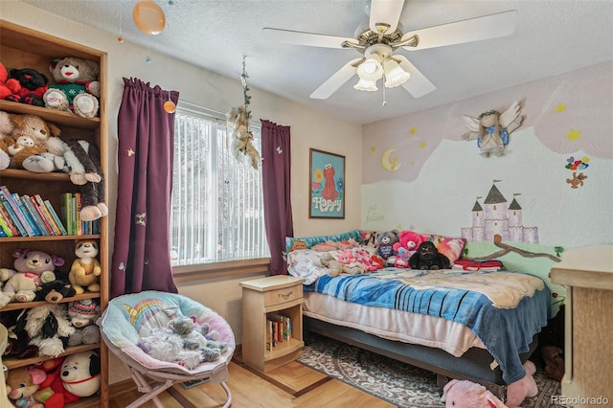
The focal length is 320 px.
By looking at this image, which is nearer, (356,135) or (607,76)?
(607,76)

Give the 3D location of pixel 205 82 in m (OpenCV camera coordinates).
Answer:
(-0.87, -1.04, 2.74)

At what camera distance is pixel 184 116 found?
2.64 meters

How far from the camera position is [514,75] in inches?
111

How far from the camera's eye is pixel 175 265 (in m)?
2.51

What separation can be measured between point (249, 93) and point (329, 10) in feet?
4.35

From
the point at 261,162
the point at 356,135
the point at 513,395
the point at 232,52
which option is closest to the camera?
the point at 513,395

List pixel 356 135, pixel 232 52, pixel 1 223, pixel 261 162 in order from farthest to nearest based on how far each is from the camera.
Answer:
pixel 356 135 → pixel 261 162 → pixel 232 52 → pixel 1 223

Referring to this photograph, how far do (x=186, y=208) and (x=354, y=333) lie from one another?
5.57 ft

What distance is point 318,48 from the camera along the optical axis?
235cm

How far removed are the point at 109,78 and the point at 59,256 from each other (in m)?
1.24

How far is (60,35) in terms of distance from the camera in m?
2.01

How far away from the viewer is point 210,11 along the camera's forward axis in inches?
76.3

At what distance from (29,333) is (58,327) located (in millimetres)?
127

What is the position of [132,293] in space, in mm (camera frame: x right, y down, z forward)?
(-1176, 606, 2156)

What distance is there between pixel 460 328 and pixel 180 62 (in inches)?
110

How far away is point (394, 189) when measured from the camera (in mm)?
3980

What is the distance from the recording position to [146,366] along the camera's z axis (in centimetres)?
161

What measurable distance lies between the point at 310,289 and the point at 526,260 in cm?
202

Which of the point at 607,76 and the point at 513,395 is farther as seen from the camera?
the point at 607,76

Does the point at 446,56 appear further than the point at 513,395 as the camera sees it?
Yes

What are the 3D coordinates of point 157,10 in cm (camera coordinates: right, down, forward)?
(-66, -86, 142)

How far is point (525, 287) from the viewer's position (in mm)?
2357
